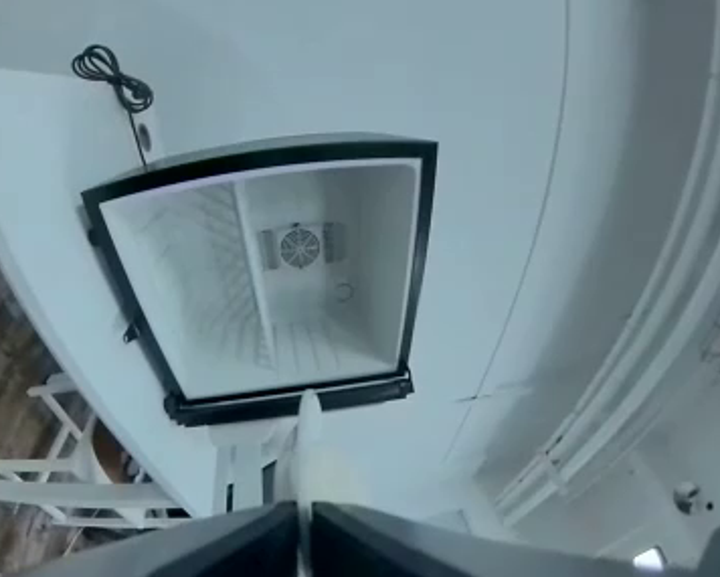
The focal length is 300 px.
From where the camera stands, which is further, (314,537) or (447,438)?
(447,438)

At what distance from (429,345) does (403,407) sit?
0.518 meters

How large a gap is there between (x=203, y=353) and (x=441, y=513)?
298.4 cm

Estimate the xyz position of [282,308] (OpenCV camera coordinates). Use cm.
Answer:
(-18.1, 4.4, 69.8)

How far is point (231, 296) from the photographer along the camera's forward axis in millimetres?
644

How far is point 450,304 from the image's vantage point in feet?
4.847

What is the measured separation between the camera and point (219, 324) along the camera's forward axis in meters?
0.658

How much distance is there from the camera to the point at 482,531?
228.1 centimetres

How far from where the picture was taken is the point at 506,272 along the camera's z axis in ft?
4.778

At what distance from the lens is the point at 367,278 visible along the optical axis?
2.199 feet

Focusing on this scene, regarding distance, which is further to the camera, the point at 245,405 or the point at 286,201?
the point at 286,201

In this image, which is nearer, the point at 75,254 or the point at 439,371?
the point at 75,254

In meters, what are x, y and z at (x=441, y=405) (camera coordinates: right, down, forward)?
(0.559, 0.755, 1.918)

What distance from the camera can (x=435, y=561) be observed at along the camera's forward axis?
54 mm

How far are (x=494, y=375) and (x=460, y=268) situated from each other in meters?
0.908

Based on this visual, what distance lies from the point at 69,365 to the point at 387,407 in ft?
5.689

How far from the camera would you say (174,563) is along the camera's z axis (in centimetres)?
4.3

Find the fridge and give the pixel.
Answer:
(270, 282)
